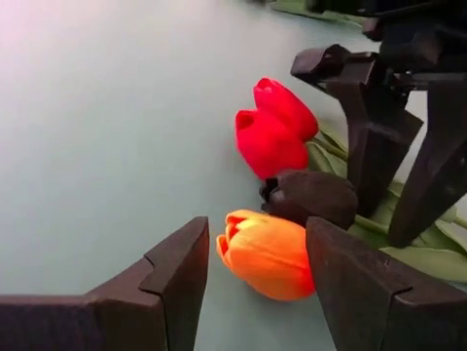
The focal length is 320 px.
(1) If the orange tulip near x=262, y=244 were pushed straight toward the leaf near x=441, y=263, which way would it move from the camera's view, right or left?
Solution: right
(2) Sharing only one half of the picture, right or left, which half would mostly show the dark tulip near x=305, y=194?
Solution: right
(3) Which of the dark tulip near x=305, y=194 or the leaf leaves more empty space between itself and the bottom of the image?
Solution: the dark tulip
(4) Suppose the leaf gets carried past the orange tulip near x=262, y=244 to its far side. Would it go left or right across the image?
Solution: left
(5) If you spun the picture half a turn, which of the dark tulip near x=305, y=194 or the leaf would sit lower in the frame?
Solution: the dark tulip
